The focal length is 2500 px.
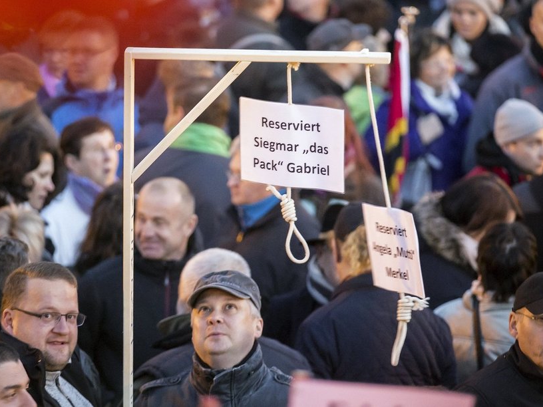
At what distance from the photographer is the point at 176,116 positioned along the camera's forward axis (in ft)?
50.6

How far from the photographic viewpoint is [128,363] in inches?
338

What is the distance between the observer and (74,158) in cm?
1555

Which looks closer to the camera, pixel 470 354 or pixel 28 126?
pixel 470 354

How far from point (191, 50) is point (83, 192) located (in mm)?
6770

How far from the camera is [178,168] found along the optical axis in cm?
1481

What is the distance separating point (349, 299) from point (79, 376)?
135 cm

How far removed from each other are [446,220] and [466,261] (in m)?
0.33

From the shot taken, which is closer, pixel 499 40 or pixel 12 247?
pixel 12 247

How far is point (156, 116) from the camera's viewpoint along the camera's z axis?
1736 cm

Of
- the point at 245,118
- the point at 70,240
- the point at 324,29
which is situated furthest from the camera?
the point at 324,29

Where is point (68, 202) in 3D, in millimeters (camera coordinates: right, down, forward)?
(-1224, -6, 15059)

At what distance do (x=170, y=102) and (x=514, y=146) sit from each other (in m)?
2.16

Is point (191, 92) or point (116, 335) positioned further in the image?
point (191, 92)

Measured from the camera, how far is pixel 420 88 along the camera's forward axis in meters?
18.0

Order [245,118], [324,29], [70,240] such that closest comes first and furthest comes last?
[245,118]
[70,240]
[324,29]

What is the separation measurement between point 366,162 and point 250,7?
2948 millimetres

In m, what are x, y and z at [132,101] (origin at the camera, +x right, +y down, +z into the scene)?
(-0.49, -0.36, 8.70)

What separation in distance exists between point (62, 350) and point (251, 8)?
30.3 ft

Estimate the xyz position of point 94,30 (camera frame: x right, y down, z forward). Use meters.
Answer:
(-1.23, -1.20, 17.33)

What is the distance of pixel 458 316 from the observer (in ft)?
38.0

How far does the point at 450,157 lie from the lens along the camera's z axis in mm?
17527

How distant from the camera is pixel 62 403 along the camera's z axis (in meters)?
9.22
